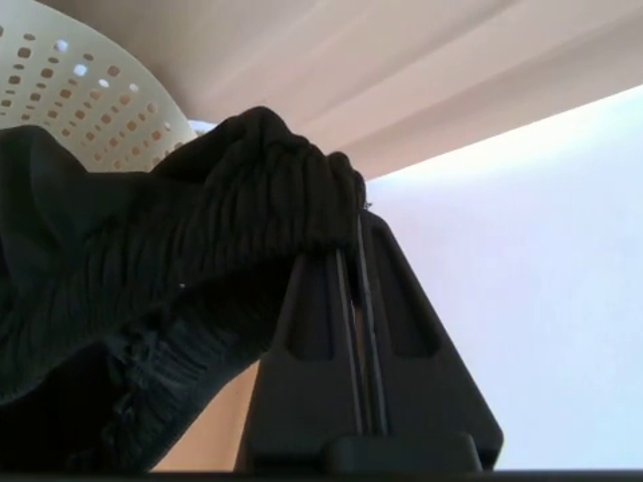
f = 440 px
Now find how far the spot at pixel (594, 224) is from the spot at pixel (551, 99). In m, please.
Somewhere around 0.245 meters.

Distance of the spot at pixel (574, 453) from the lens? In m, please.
Somewhere near 0.553 meters.

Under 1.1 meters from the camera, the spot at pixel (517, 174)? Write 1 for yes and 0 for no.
1

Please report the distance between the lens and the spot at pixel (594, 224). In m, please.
Depth: 0.654 meters.

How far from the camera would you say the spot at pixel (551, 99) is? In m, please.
Somewhere near 0.757 meters.

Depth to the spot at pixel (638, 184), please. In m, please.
Maybe 0.633 meters.

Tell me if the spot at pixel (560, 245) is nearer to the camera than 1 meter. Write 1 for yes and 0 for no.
1

